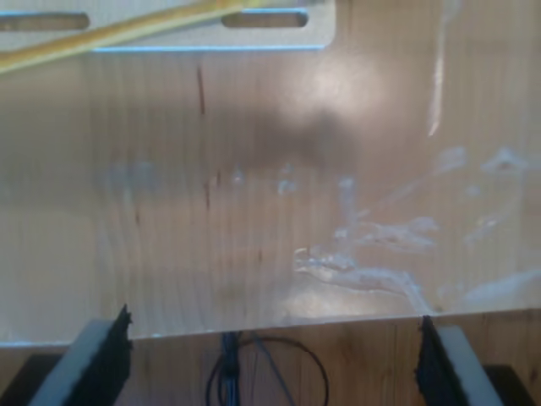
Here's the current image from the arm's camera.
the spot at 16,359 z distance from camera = 72.4 centimetres.
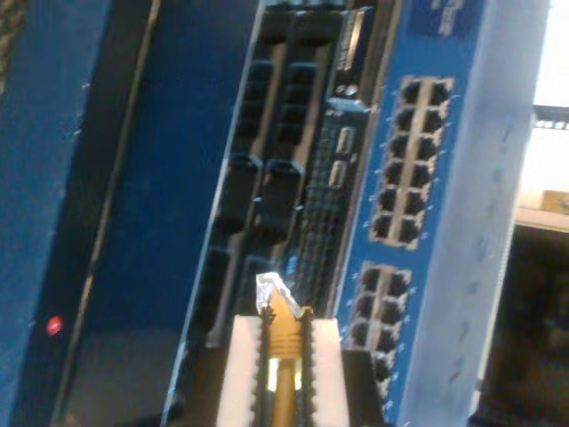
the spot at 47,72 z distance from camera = 33.5 centimetres.
